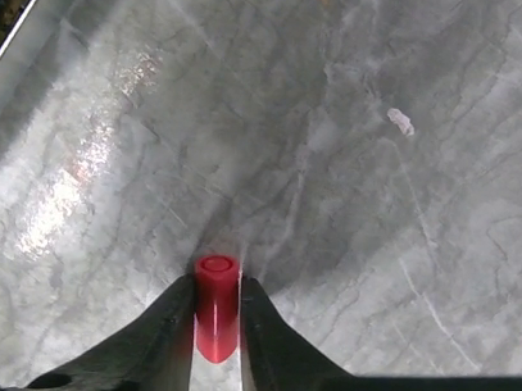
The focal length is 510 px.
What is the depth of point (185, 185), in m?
0.137
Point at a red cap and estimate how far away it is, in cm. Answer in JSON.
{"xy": [217, 271], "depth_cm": 14.1}
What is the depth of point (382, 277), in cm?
14.6
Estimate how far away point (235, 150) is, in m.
0.131
